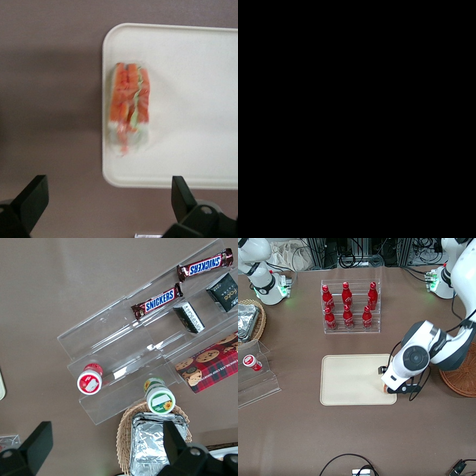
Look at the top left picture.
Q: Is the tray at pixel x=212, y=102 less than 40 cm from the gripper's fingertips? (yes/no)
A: Yes
